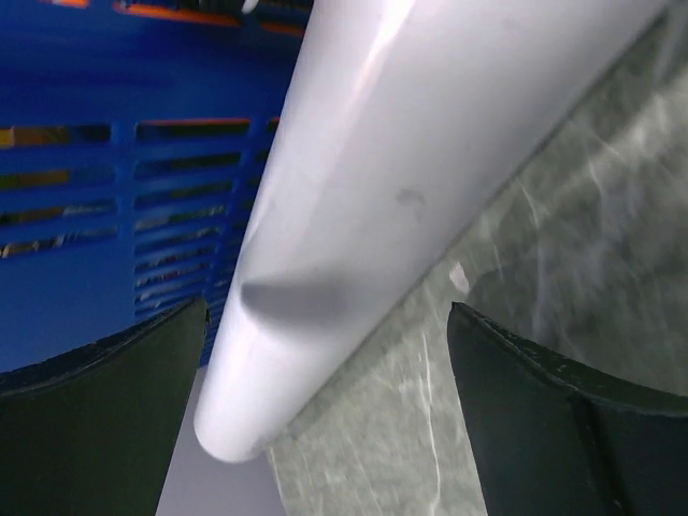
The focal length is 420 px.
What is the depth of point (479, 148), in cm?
9.8
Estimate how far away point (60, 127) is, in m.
0.104
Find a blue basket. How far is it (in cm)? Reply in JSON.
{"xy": [86, 96], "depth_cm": 10.2}
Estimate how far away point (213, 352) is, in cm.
21.7
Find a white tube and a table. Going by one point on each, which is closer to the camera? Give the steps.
White tube: at (366, 161), depth ≈ 10.0 cm
Table: at (559, 215), depth ≈ 12.1 cm
Compare the depths: 10.0 < 12.1
Answer: white tube
